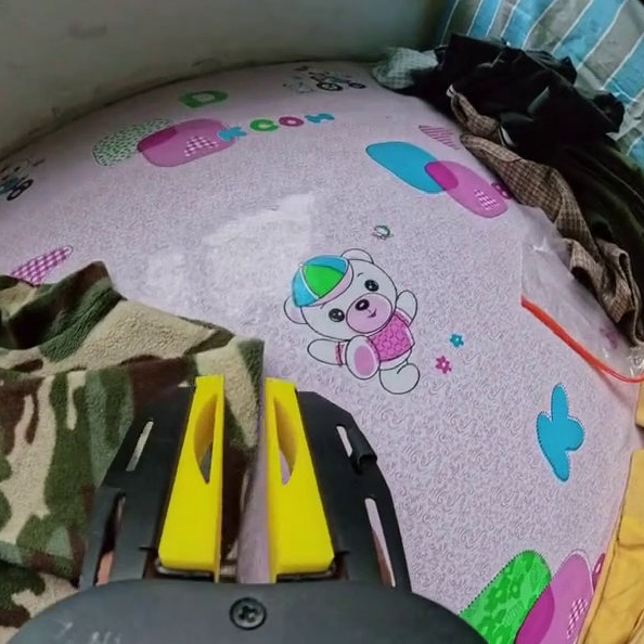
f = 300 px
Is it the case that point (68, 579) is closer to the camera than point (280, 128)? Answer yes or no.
Yes.
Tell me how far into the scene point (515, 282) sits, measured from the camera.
Maybe 374 millimetres.
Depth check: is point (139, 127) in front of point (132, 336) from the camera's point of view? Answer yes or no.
No.
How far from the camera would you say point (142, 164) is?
Close to 358 millimetres.
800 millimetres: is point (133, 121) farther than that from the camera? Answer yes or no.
No.
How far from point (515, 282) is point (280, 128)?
Around 412 millimetres, point to point.
